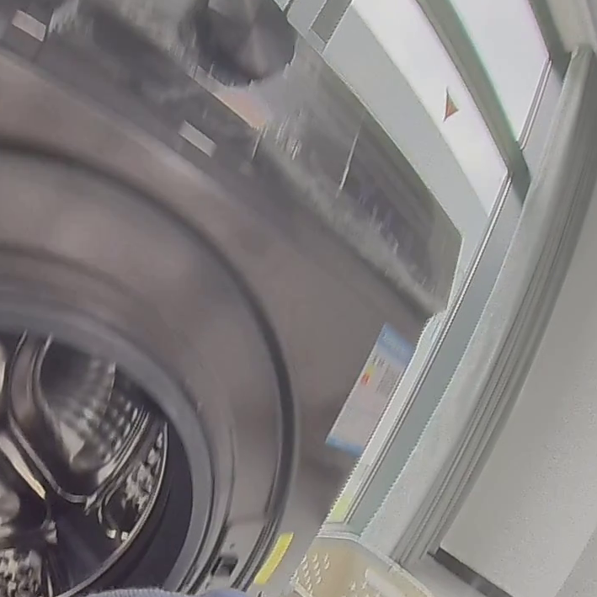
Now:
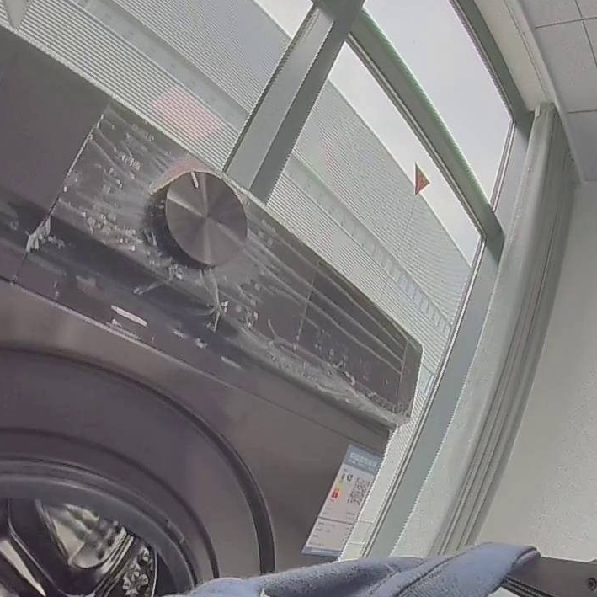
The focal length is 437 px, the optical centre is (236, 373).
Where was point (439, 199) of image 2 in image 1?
[466, 131]
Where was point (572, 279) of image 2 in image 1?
[594, 229]
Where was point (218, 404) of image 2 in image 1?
[252, 246]
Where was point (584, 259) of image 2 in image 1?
out of view
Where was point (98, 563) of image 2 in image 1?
[100, 464]
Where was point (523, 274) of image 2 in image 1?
[547, 217]
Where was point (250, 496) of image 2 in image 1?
[279, 364]
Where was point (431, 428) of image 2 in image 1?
[443, 360]
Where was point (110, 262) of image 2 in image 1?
[144, 57]
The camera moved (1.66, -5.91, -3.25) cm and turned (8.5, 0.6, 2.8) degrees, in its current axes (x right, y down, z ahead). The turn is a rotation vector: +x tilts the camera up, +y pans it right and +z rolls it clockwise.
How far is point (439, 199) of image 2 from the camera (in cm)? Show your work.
Same point in image 1: (466, 131)
Lens distortion: too large to triangulate
Depth by eye ≈ 169.0 cm
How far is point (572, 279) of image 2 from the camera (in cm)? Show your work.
Same point in image 1: (594, 229)
Lens distortion: too large to triangulate
Depth by eye ≈ 214.3 cm
